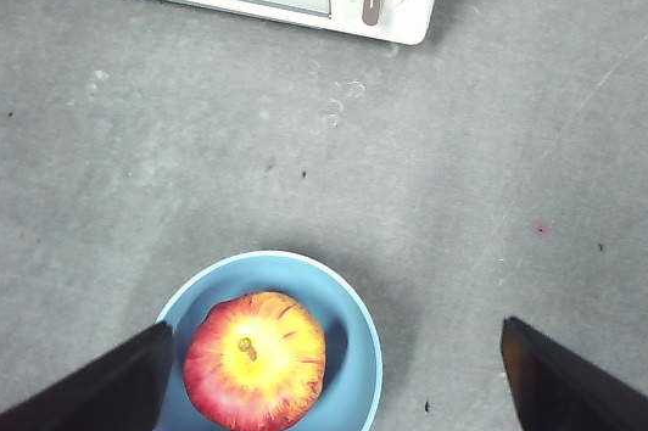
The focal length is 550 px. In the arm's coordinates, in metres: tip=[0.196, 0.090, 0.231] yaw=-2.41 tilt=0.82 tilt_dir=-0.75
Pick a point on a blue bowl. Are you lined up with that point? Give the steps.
Blue bowl: at (358, 396)
Going straight down, the gripper lands at: (367, 406)
Error right in the picture ≈ -0.005 m
Error up in the picture ≈ 0.006 m
Picture right, in the arm's axes = (cos(yaw), sin(yaw)) = (cos(-2.41), sin(-2.41)) = (-0.744, -0.668)
Picture up, in the arm's axes = (-sin(yaw), cos(yaw)) = (0.668, -0.744)
Move = error right * picture right + error up * picture up = -0.005 * (-0.744, -0.668) + 0.006 * (0.668, -0.744) = (0.008, -0.001) m
Goal = tip + move = (0.196, 0.090) + (0.008, -0.001) = (0.204, 0.089) m
Length of the move = sqrt(0.008^2 + (-0.001)^2) = 0.008 m
Lined up (within 0.02 m)? 0.008 < 0.02, so yes
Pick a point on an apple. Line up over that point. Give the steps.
Apple: at (256, 362)
Going straight down, the gripper lands at: (367, 406)
Error right in the picture ≈ -0.053 m
Error up in the picture ≈ 0.019 m
Picture right, in the arm's axes = (cos(yaw), sin(yaw)) = (cos(-2.41), sin(-2.41)) = (-0.744, -0.668)
Picture up, in the arm's axes = (-sin(yaw), cos(yaw)) = (0.668, -0.744)
Move = error right * picture right + error up * picture up = -0.053 * (-0.744, -0.668) + 0.019 * (0.668, -0.744) = (0.052, 0.021) m
Goal = tip + move = (0.196, 0.090) + (0.052, 0.021) = (0.248, 0.111) m
Length of the move = sqrt(0.052^2 + 0.021^2) = 0.056 m
Already lined up (within 0.02 m)? 0.056 >= 0.02, so no
